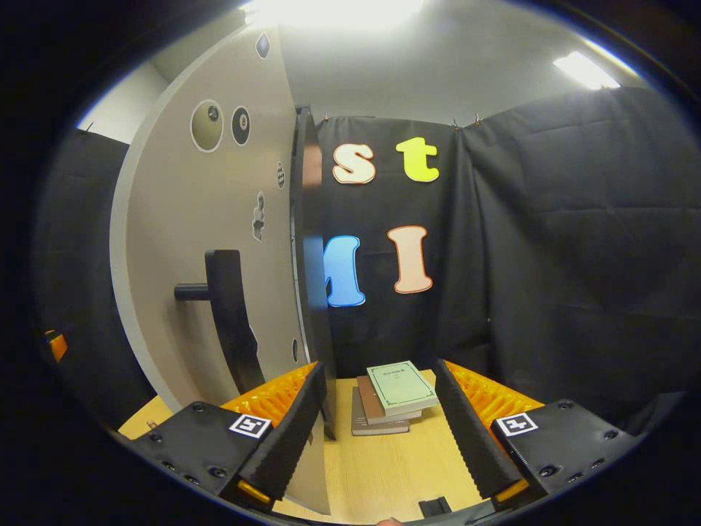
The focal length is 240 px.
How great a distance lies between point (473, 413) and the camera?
0.071 metres

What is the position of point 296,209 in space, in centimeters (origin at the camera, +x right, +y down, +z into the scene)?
(-8.6, -9.6, 35.3)

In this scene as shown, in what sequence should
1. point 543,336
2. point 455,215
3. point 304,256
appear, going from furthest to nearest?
point 455,215 → point 543,336 → point 304,256

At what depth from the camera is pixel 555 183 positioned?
47.5 centimetres

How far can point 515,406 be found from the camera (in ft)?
0.219

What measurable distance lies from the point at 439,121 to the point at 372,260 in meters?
0.828

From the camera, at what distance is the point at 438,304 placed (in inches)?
33.11

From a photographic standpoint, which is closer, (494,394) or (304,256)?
(494,394)

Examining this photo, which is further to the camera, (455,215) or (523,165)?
(455,215)

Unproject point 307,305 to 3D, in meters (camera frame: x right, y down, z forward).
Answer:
(-0.071, 0.077, 0.365)

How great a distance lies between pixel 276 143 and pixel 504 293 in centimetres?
83.7

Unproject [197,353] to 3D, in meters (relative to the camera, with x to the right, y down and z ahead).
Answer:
(-0.106, 0.067, 0.121)

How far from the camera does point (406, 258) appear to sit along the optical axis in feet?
2.723

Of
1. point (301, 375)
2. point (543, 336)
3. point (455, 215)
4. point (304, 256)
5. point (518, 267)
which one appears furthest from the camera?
point (455, 215)

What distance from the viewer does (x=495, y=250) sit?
2.405ft

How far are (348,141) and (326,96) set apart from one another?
367mm

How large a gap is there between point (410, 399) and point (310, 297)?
0.384m

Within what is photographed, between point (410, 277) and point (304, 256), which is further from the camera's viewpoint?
point (410, 277)

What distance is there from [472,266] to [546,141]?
619 millimetres

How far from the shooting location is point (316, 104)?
851mm

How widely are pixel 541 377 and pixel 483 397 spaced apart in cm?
79.3

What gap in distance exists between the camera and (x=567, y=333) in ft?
1.466

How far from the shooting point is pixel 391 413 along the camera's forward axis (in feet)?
1.469
